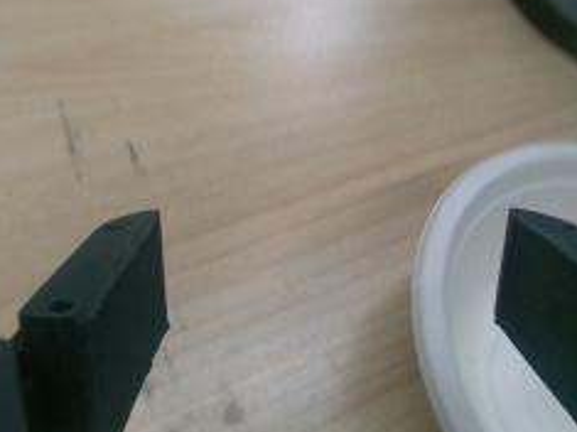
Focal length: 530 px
Prompt: Say the depth of the spot at pixel (408,153).
Response: 22.2 cm

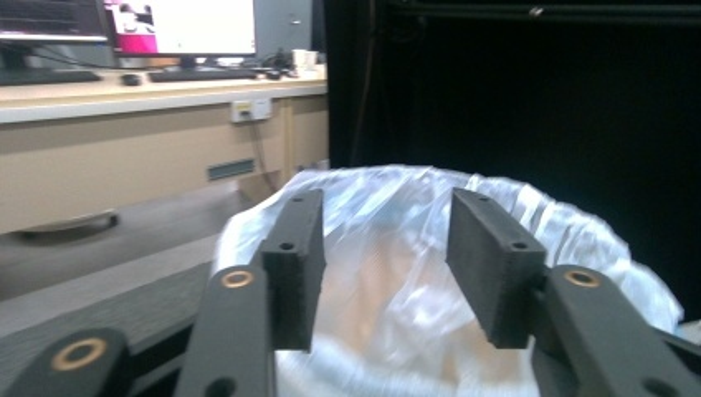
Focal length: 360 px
Prompt: Say the depth of the spot at pixel (154,27).
Response: 148.4 cm

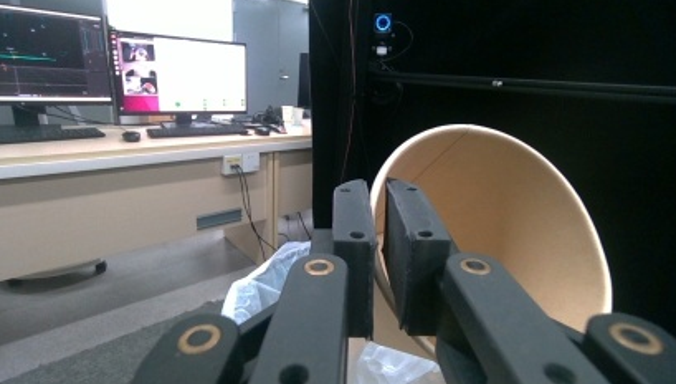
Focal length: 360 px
Prompt: Say the depth of the spot at pixel (212,78).
Response: 177.5 cm

